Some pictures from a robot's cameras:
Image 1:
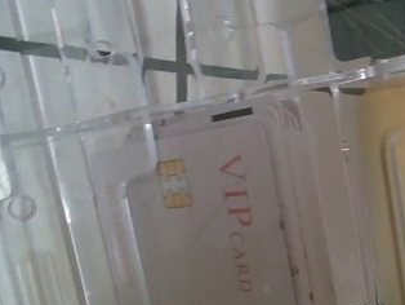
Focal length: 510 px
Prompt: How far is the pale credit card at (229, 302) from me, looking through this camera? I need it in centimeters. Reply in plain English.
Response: The z-distance from the camera to the pale credit card at (229, 302) is 11.4 centimeters.

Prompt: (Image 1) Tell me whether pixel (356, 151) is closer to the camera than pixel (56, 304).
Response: yep

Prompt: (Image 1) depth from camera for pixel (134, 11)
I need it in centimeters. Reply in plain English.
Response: The camera sees pixel (134, 11) at a depth of 17.2 centimeters.

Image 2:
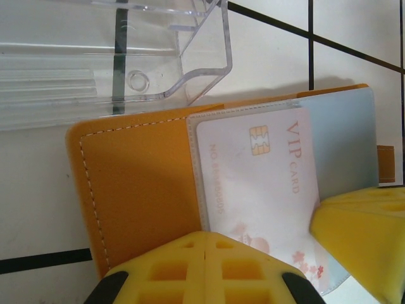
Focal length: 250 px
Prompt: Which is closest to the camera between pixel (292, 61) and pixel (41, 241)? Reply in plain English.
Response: Weighing pixel (292, 61) against pixel (41, 241) for camera distance, the nearer is pixel (41, 241).

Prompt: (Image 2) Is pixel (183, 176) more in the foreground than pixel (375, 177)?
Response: yep

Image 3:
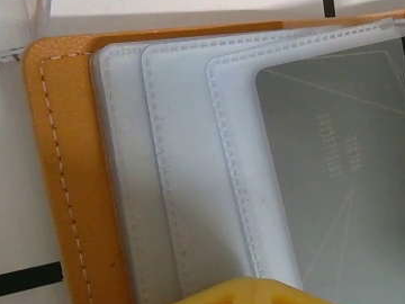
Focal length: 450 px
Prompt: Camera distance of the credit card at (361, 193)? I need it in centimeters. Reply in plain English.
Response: The camera sees the credit card at (361, 193) at a depth of 10.3 centimeters.

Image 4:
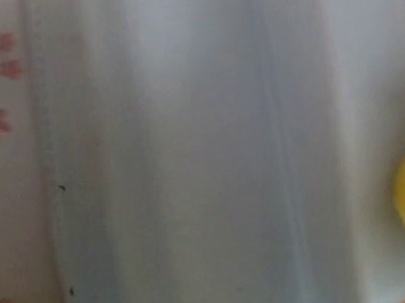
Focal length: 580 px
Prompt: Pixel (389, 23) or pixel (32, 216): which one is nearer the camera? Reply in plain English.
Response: Comparing pixel (389, 23) and pixel (32, 216), the smaller distance from the camera belongs to pixel (32, 216).

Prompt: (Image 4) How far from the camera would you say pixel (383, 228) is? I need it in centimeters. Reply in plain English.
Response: The camera is separated from pixel (383, 228) by 14.9 centimeters.

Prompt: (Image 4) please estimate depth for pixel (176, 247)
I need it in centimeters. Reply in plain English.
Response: The camera sees pixel (176, 247) at a depth of 9.6 centimeters.

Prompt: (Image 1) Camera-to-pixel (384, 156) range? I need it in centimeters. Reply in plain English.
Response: Pixel (384, 156) sits 11.8 centimeters from the camera.

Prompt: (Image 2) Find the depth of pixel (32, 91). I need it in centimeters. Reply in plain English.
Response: Seen from the camera, pixel (32, 91) lies at a depth of 7.4 centimeters.

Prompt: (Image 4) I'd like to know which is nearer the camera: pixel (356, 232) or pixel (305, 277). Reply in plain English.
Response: In the depth comparison of pixel (356, 232) and pixel (305, 277), the closer one is pixel (305, 277).

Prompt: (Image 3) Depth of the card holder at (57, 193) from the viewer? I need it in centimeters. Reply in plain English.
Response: The distance between the lens and the card holder at (57, 193) is 8.3 centimeters.

